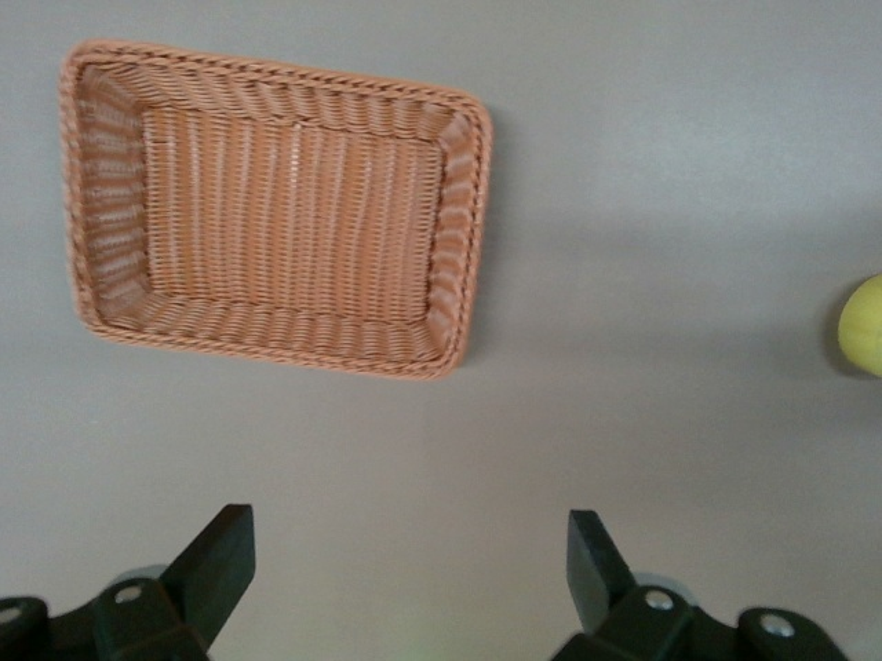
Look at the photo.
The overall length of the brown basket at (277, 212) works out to 34.4 cm.
